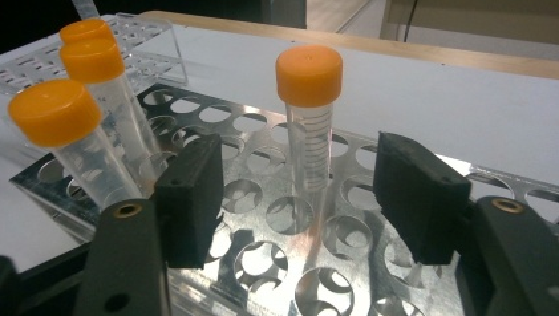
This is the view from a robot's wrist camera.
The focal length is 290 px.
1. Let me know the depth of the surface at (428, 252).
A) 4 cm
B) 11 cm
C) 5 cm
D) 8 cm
D)
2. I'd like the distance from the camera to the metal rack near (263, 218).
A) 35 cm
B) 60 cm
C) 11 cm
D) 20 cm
C)
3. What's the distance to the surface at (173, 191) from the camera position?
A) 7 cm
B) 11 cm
A)
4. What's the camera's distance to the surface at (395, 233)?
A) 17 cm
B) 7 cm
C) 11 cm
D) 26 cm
C)
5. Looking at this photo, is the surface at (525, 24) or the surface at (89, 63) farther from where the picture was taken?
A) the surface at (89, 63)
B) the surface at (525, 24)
B)
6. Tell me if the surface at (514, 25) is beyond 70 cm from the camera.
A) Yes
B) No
A)
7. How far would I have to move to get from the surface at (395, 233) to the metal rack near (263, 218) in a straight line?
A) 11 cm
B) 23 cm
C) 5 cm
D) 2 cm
C)
